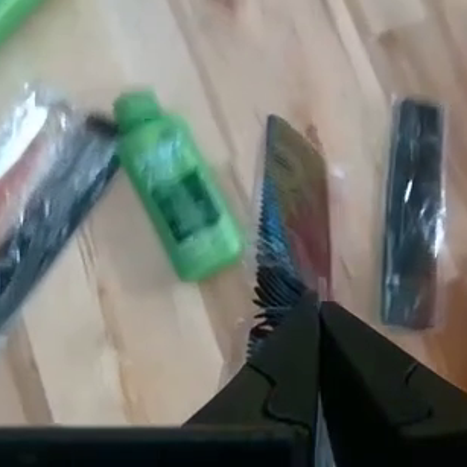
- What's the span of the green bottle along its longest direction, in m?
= 0.100
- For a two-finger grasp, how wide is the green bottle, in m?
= 0.037
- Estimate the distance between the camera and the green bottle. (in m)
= 0.237
